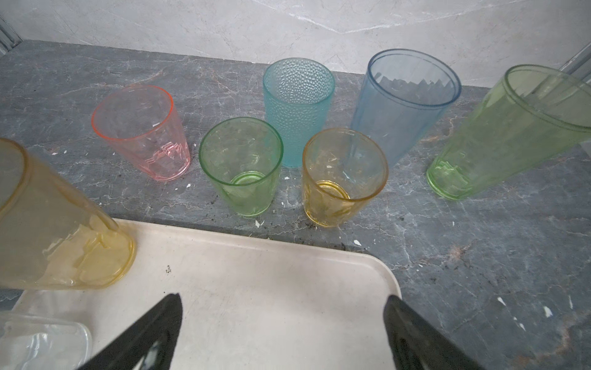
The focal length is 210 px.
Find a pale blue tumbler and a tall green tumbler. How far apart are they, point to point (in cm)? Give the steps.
Pale blue tumbler: at (298, 81), depth ≈ 25.3 cm
Tall green tumbler: at (530, 118), depth ≈ 17.7 cm
Gap across the image ≈ 20.4 cm
Depth gap = 25.3 - 17.7 = 7.6 cm
Distance = √(gap across the image² + depth gap²) = √(20.4² + 7.6²) = 21.8 cm
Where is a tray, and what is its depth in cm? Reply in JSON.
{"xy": [284, 305], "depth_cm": 21.8}
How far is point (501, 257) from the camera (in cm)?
25.2
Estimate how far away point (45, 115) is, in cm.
34.5
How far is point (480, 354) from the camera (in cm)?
20.5
